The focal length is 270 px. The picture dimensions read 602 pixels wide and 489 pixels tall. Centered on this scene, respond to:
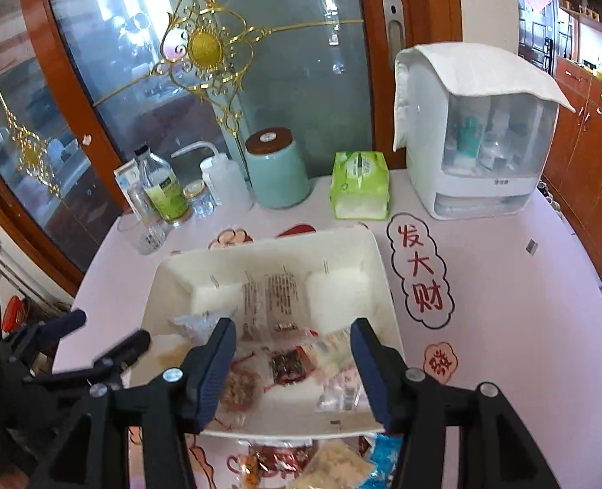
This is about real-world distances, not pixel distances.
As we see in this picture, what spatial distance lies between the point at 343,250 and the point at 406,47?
1.323 ft

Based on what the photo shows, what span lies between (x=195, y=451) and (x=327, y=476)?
0.187 meters

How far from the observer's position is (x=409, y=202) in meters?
0.477

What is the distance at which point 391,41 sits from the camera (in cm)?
36.2

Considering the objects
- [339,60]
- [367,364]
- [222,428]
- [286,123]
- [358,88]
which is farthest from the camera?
[286,123]

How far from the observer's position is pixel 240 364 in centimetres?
30.9

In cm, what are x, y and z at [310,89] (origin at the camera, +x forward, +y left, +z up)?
(45.9, -2.1, 30.7)

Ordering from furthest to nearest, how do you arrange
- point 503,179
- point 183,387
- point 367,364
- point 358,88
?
point 358,88 → point 503,179 → point 367,364 → point 183,387

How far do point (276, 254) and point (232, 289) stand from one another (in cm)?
10.5

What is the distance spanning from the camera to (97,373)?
103 millimetres

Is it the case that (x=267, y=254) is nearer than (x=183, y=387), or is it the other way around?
(x=183, y=387)

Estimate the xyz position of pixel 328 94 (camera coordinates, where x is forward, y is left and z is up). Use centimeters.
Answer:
(46.8, -5.6, 30.1)

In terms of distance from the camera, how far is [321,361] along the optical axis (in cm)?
30.1

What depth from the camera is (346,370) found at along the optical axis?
268 millimetres

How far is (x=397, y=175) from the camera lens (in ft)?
1.758

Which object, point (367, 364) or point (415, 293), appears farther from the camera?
point (415, 293)

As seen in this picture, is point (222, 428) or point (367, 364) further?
point (222, 428)

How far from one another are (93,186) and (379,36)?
1.671 meters

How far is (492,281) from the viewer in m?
0.340

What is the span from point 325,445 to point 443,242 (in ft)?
1.165

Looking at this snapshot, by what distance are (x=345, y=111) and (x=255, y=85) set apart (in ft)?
0.625

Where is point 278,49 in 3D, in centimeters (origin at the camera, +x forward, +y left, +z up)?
(39.1, 3.9, 36.2)

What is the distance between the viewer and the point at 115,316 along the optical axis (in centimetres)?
41.6
